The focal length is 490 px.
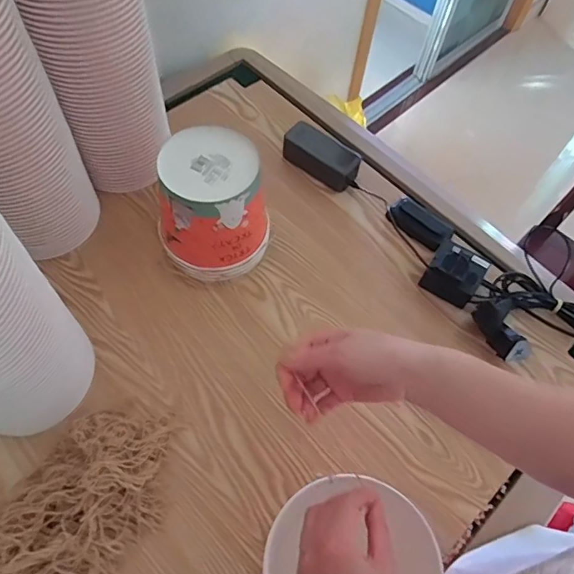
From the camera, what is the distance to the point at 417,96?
2174mm

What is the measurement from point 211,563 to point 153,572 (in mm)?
65

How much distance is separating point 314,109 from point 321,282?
0.377 metres

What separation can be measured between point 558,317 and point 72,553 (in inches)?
27.52

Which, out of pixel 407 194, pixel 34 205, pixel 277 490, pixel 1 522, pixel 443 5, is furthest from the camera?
pixel 443 5

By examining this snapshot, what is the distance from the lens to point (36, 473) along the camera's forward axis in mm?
559

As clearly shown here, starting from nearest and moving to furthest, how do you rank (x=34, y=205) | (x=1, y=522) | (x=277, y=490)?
(x=1, y=522), (x=277, y=490), (x=34, y=205)

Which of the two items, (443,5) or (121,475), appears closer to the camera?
(121,475)

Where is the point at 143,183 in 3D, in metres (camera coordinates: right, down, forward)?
(-0.232, -0.168, 0.792)

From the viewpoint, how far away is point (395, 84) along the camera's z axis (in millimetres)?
2180

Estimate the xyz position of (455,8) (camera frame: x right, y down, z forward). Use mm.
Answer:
(728, -1200, 2126)

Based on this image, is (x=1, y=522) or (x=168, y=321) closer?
(x=1, y=522)

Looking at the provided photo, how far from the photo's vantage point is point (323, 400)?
448mm

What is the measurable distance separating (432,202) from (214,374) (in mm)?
471

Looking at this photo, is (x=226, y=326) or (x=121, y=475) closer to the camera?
(x=121, y=475)

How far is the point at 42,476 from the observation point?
0.554m

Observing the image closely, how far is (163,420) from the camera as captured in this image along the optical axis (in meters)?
0.616

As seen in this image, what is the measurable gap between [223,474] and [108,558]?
0.152 metres

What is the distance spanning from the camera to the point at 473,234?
2.665 feet

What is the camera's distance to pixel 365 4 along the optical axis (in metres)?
1.604

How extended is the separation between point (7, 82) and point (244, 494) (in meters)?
0.549

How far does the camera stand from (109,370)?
648 mm

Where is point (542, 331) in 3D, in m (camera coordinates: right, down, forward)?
(0.374, 0.066, 0.715)
